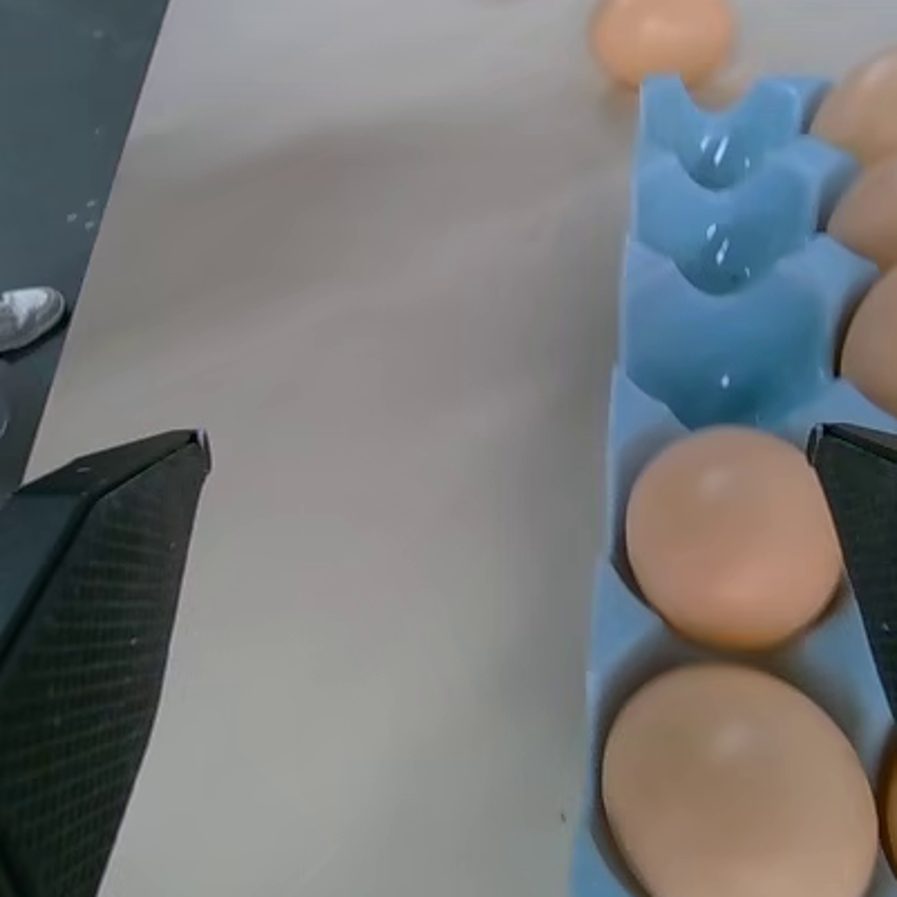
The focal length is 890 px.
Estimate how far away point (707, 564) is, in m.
0.151
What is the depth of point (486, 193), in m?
0.289
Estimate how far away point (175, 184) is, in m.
0.307
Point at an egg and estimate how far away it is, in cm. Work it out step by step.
Location: (739, 808)
Edges: (602, 792), (871, 792)
Span in the image = 871 − 602 = 269 px
Actual span ≈ 4.0 cm
Distance = focal length × actual span / span in the image = 890 × 4.0 / 269 = 13.2 cm
